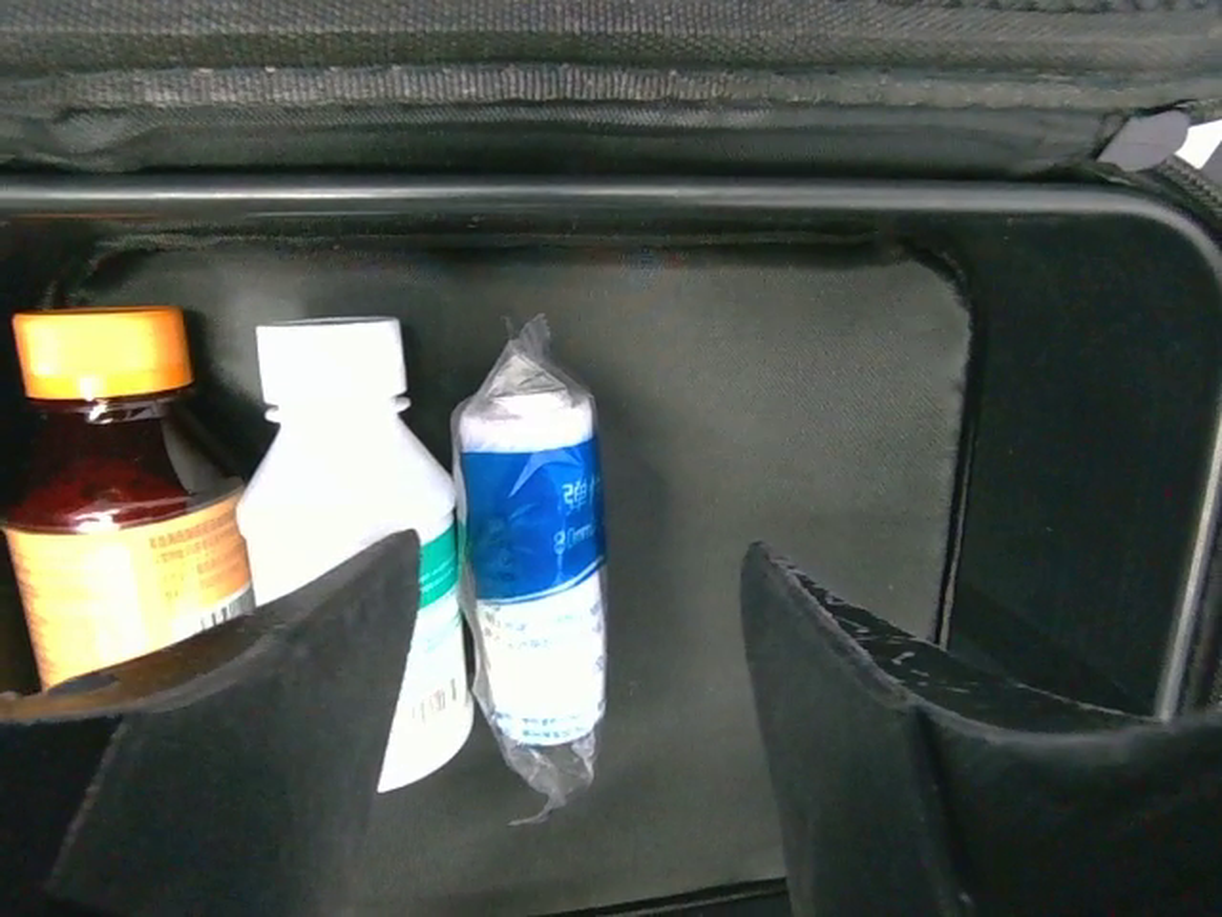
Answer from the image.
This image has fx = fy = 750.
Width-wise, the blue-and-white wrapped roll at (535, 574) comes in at 32 millimetres.
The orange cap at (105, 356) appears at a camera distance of 140 millimetres.
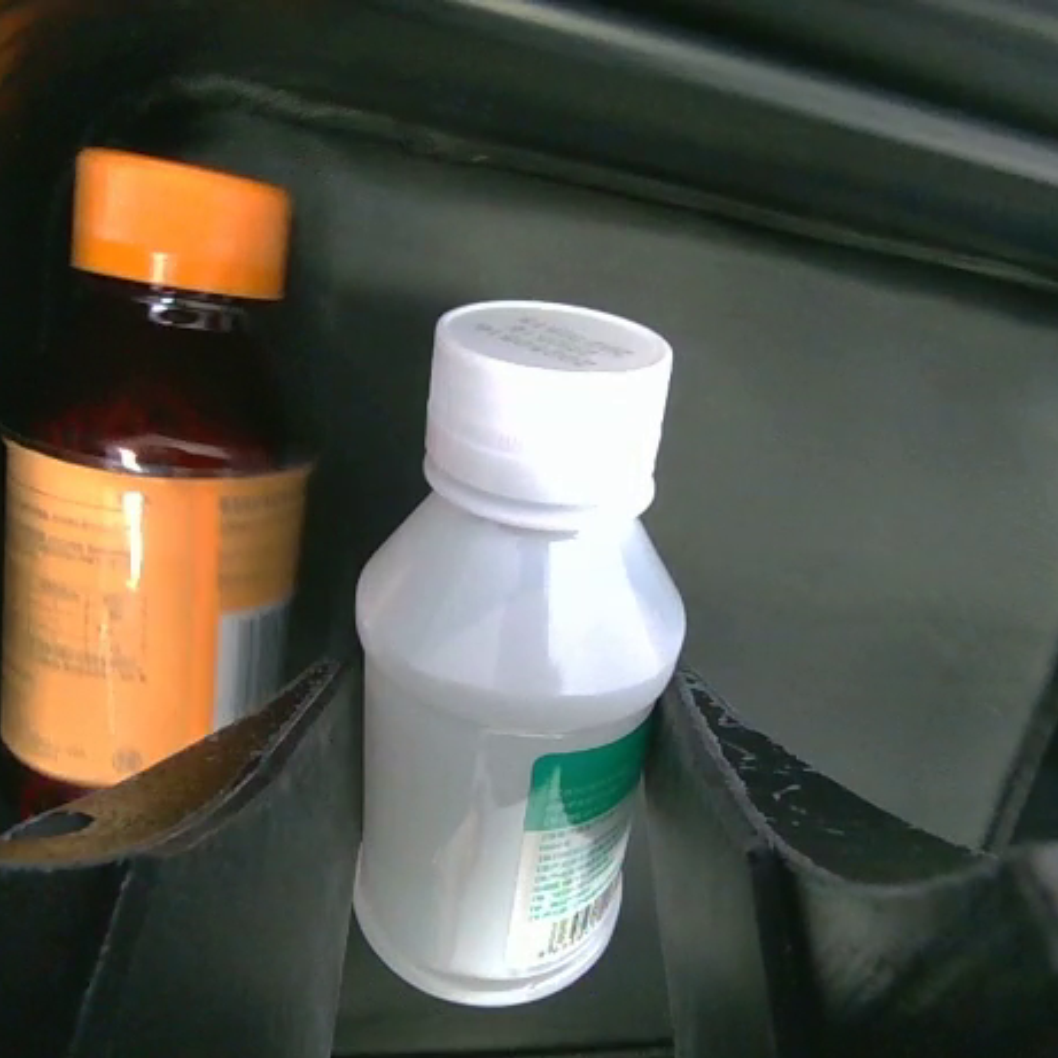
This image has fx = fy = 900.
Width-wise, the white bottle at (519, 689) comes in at 41 millimetres.
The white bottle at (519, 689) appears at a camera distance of 109 millimetres.
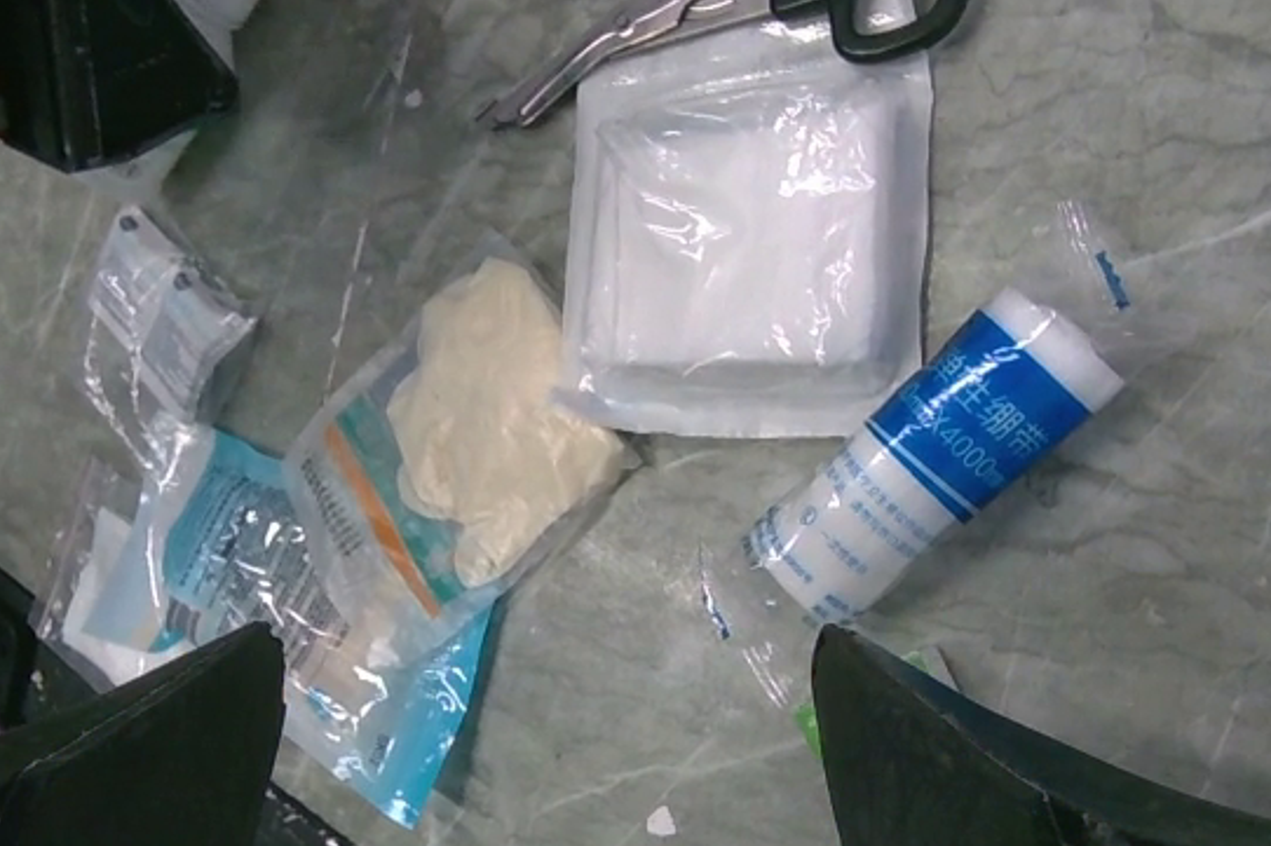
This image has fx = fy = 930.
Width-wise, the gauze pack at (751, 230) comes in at 97 millimetres.
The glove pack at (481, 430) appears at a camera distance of 283 millimetres.
